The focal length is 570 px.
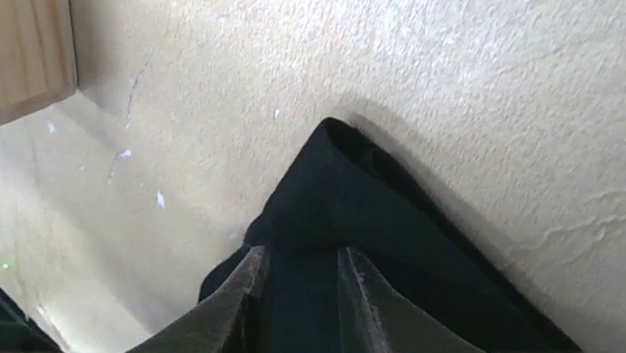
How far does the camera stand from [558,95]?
0.341 feet

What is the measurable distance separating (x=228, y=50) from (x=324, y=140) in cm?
4.0

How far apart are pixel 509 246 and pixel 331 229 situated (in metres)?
0.045

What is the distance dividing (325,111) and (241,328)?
6.6 cm

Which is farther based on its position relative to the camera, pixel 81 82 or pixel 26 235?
pixel 26 235

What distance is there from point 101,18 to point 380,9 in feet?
0.348

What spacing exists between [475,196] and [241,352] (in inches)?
2.52

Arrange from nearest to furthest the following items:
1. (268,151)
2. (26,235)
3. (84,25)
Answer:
1. (268,151)
2. (84,25)
3. (26,235)

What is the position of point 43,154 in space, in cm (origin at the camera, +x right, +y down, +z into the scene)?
(-12.6, -1.0, 26.5)

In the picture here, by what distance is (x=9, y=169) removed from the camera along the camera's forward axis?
305 millimetres

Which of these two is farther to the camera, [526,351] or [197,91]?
[197,91]

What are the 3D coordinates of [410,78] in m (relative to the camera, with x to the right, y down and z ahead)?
(0.021, -0.021, 0.122)

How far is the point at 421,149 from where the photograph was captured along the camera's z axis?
128mm

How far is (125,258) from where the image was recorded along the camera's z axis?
259 millimetres

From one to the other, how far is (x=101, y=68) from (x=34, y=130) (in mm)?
82

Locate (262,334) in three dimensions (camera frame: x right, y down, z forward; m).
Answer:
(-0.011, 0.034, 0.119)

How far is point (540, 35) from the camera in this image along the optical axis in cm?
10.1

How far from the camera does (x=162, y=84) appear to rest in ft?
0.589

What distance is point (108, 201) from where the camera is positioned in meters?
0.243

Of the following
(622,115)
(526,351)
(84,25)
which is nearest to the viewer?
(622,115)

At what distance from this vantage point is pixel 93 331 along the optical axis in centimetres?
34.0

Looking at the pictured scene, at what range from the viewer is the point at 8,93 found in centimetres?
19.0

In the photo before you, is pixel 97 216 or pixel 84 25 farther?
pixel 97 216
